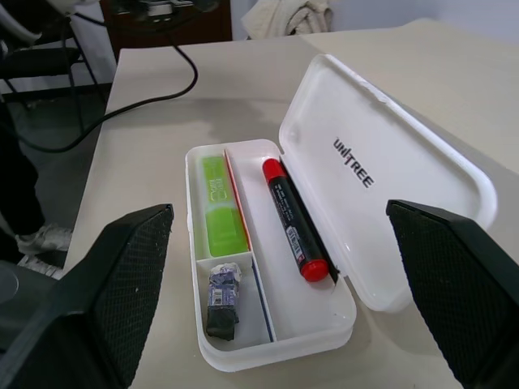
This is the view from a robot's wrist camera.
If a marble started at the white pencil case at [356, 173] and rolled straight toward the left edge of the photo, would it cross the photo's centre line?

yes

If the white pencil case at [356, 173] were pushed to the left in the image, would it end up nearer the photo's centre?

yes

